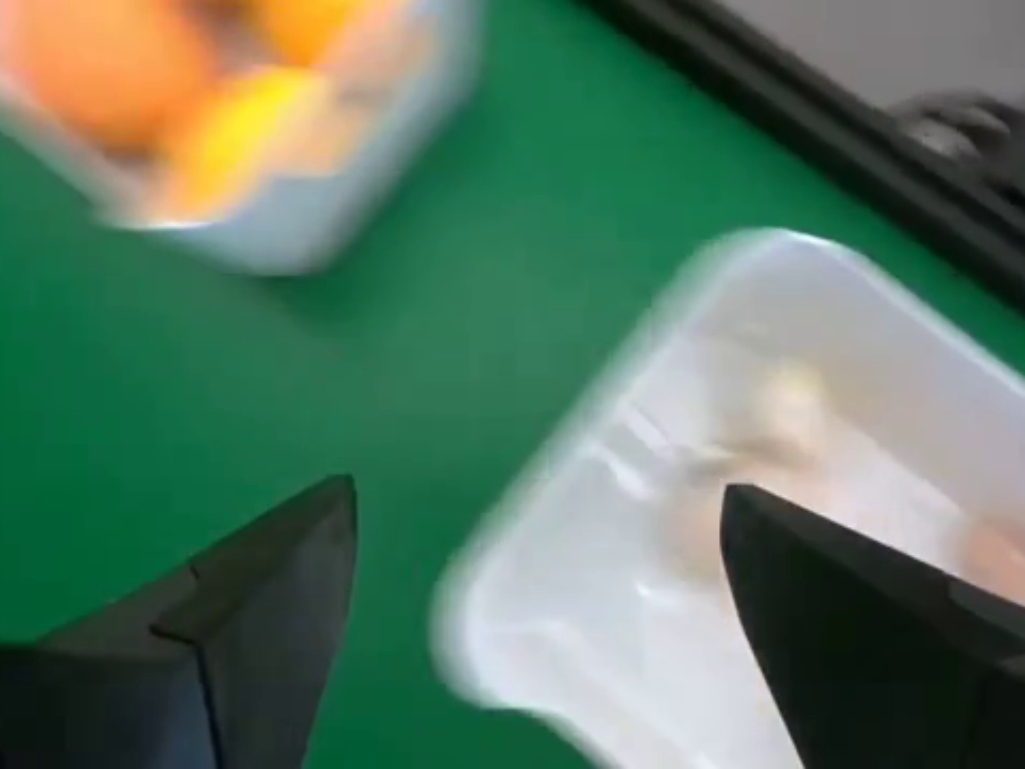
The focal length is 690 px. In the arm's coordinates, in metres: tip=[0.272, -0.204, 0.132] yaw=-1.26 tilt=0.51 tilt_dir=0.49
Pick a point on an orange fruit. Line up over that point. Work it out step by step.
Orange fruit: at (107, 60)
Where the gripper would land: (552, 496)
Offset right in the picture ≈ -0.136 m
Offset up in the picture ≈ 0.133 m
Picture right, in the arm's axes = (cos(yaw), sin(yaw)) = (cos(-1.26), sin(-1.26)) = (0.306, -0.952)
Picture up, in the arm's axes = (-sin(yaw), cos(yaw)) = (0.952, 0.306)
Move = offset right * picture right + offset up * picture up = -0.136 * (0.306, -0.952) + 0.133 * (0.952, 0.306) = (0.085, 0.170) m
Goal = tip + move = (0.272, -0.204) + (0.085, 0.170) = (0.357, -0.034) m
Distance to move = sqrt(0.085^2 + 0.170^2) = 0.190 m
Already lined up (within 0.02 m)? 0.190 >= 0.02, so no
